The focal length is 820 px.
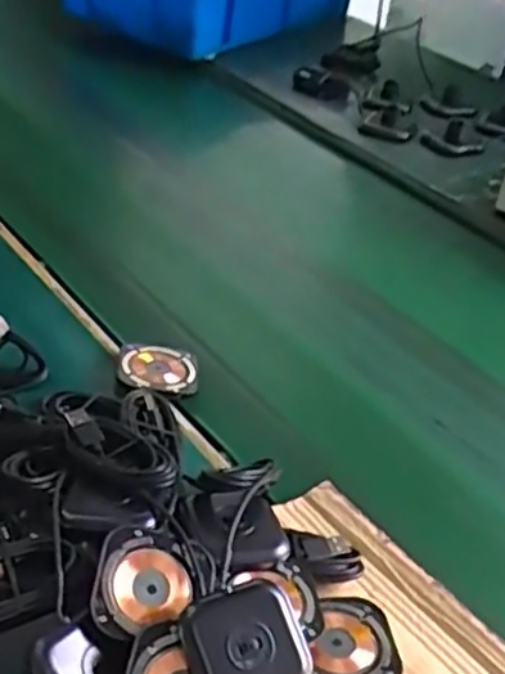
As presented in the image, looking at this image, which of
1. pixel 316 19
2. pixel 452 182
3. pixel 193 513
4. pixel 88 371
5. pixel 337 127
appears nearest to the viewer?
pixel 193 513

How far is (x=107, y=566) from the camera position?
393mm

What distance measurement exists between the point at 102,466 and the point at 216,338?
26.5 cm

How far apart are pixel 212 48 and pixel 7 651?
3.077 feet

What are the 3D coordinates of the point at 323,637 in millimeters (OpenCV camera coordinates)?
(37, 156, 416)

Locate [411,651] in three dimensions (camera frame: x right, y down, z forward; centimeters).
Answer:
(8.6, 17.0, 43.3)

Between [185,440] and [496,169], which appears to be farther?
[496,169]

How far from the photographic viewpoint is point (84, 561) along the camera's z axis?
40.8 cm

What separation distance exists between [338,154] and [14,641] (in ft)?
2.390

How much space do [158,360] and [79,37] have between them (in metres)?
0.851

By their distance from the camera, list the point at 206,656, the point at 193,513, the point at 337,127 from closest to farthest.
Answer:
1. the point at 206,656
2. the point at 193,513
3. the point at 337,127

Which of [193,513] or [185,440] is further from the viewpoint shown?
[185,440]

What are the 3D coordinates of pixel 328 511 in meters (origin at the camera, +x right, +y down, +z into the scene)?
(0.048, 0.111, 0.516)

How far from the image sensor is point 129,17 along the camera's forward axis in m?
1.196

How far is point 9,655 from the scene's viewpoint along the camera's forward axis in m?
0.376

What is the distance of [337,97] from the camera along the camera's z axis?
3.521ft

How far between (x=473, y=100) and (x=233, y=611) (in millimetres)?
856

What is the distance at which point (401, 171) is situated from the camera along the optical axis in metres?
0.949

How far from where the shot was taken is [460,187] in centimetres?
90.3

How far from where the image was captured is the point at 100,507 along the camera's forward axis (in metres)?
0.436

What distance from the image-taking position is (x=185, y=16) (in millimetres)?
1109

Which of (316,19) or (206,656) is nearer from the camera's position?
(206,656)

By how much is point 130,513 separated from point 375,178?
60.6 centimetres
